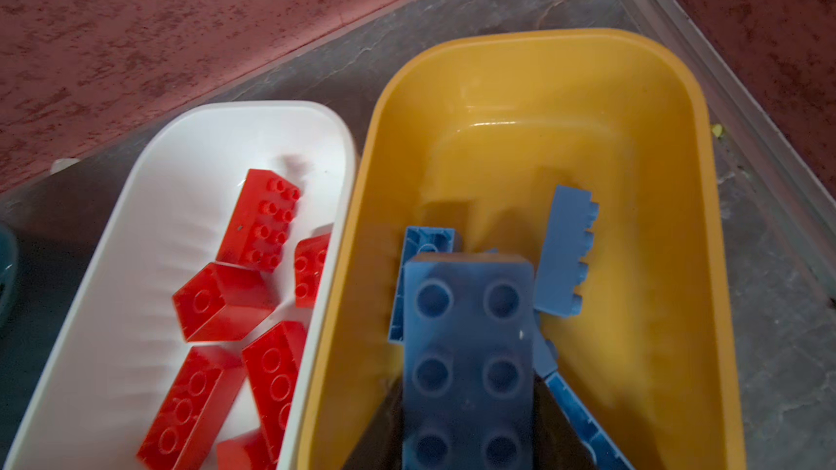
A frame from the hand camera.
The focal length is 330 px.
- Compared with the yellow container at (508,116), is the white container at (118,351) further right or left in the photo?
- Left.
- To get the blue brick at (573,213) to the white container at (118,351), which way does it have to go in the frame: down or up?
- Down.
- Relative to the blue brick at (573,213), tell me if the white container at (118,351) is right or left in the image.
- Left.
- If the white container at (118,351) were slid to the yellow container at (508,116), which way would it move in the image, down or up?
- Up.
